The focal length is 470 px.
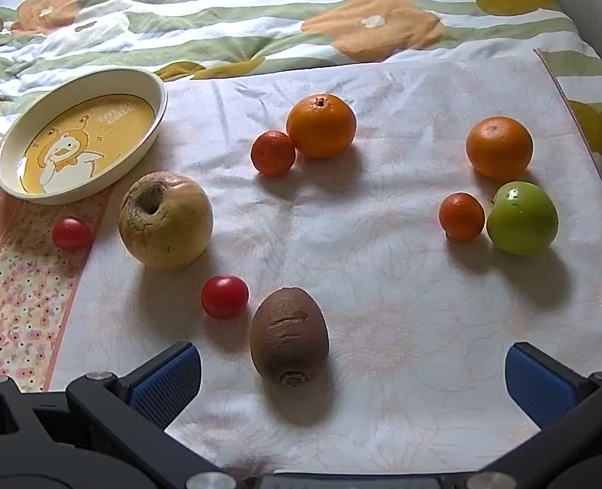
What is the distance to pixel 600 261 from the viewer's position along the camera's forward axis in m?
0.322

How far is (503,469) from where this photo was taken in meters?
0.059

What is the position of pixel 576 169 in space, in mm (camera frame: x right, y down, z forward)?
(251, -69, 381)

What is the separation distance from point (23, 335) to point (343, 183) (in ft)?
0.986

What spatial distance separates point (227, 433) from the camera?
0.284m

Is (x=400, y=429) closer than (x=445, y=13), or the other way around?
(x=400, y=429)

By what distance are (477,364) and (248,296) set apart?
16.3 cm

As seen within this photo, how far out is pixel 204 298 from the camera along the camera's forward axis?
12.80 inches

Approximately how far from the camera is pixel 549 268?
33.0 centimetres

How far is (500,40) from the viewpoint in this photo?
32.33 inches

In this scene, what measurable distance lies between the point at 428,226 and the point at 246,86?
261 mm

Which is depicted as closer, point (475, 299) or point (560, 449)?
point (560, 449)

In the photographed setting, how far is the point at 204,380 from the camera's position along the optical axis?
0.309m

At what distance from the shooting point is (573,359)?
282 mm

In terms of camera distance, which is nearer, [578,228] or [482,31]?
[578,228]

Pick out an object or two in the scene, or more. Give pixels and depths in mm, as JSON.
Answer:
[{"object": "kiwi", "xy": [289, 332], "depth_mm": 288}, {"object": "bowl", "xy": [24, 173], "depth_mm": 446}, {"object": "green apple", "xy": [523, 218], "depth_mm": 314}, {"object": "big wrinkly apple", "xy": [165, 220], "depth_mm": 323}, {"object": "cherry tomato", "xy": [223, 296], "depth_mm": 322}, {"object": "white cloth", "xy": [408, 288], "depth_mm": 338}]

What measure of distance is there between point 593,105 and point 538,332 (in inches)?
22.31

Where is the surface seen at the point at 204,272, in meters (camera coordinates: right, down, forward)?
(-0.075, 0.022, 0.362)
